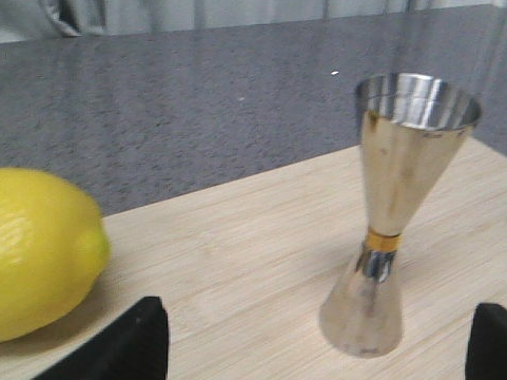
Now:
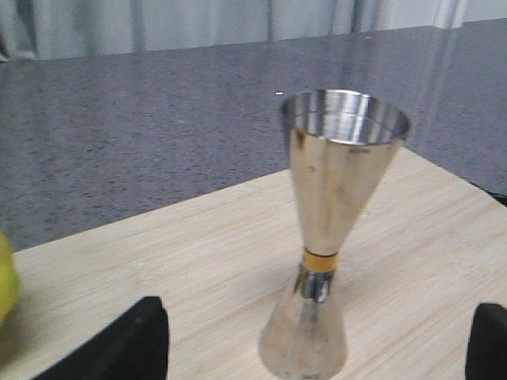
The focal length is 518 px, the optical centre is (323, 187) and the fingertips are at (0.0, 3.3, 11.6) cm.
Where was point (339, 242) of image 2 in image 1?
[403, 224]
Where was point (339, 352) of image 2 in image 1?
[397, 329]
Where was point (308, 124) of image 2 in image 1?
[380, 107]
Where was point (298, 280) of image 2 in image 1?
[360, 258]
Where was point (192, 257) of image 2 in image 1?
[256, 230]
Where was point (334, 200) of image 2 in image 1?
[402, 182]
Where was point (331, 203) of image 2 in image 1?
[398, 185]
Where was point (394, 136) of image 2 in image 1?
[465, 122]
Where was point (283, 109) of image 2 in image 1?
[356, 91]
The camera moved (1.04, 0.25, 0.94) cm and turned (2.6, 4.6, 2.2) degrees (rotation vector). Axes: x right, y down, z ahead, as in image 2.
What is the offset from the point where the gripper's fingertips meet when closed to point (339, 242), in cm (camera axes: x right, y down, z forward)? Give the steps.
Same point in image 1: (403, 224)
Lens distortion: small
With the camera's turn undone = (403, 224) rotated by (-2.6, -4.6, -2.2) degrees = (363, 245)
Shift in x = 363 - 339 = 24 px
Pixels from centre = 363 - 323 = 40 px
Depth = (focal length × move right - pixels from centre × move ahead) / shift = (518 × 1.04 - 40 × 0.94) / 24 = (538.72 - 37.6) / 24 = 501.12 / 24 = 20.9 cm
Right of the camera = (x - centre x) × depth / focal length = (339 - 323) × 20.9 / 518 = 0.6 cm
Down from the camera = (y - centre y) × depth / focal length = (242 - 187) × 20.9 / 518 = 2.2 cm
Offset = (right, down, depth) - fingertips = (0.6, 2.2, 20.9) - (0.0, 3.3, 11.6) = (0.6, -1.1, 9.3) cm
Would closing now pinch that exact spot? no
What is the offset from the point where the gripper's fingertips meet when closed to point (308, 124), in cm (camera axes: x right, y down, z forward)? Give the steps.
Same point in image 1: (380, 107)
Lens distortion: small
With the camera's turn undone = (380, 107) rotated by (-2.6, -4.6, -2.2) degrees = (335, 130)
Shift in x = 335 - 308 = 27 px
Pixels from centre = 335 - 323 = 12 px
Depth = (focal length × move right - pixels from centre × move ahead) / shift = (518 × 1.04 - 12 × 0.94) / 27 = (538.72 - 11.28) / 27 = 527.44 / 27 = 19.5 cm
Right of the camera = (x - centre x) × depth / focal length = (308 - 323) × 19.5 / 518 = -0.6 cm
Down from the camera = (y - centre y) × depth / focal length = (124 - 187) × 19.5 / 518 = -2.4 cm
Offset = (right, down, depth) - fingertips = (-0.6, -2.4, 19.5) - (0.0, 3.3, 11.6) = (-0.6, -5.7, 7.9) cm
Would closing now pinch that exact spot? no
